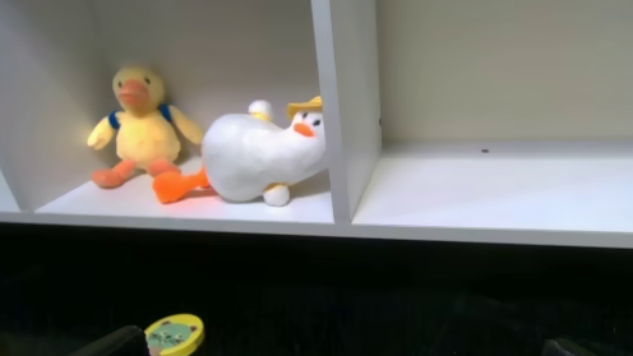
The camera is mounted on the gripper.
If a visual-servo error is the white duck plush at (260, 156)'s pixel position minus the yellow duck plush at (139, 124)'s, does the x part of that error point right or left? -> Right.
If the white duck plush at (260, 156) is pushed straight away from the yellow duck plush at (139, 124), which way does the white duck plush at (260, 156) slide in the image, left or right? -> Right.
If the image were displayed upside down on a monitor, which of the yellow duck plush at (139, 124) or the yellow-green paddle toy would a viewer see further down the screen? -> The yellow duck plush.
If I nudge the yellow-green paddle toy horizontally to decrease its separation from the gripper, does it move left or right? -> Right.
